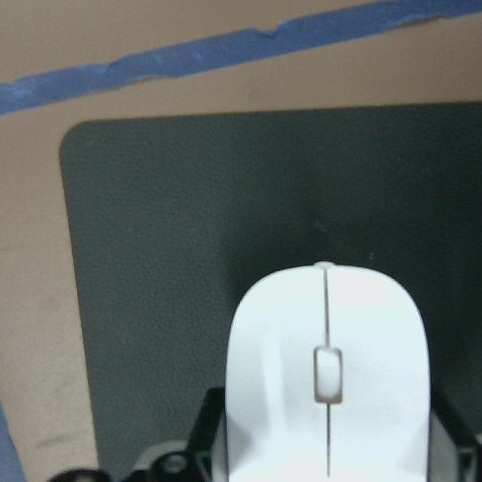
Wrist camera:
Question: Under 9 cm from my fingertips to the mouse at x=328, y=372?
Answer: Yes.

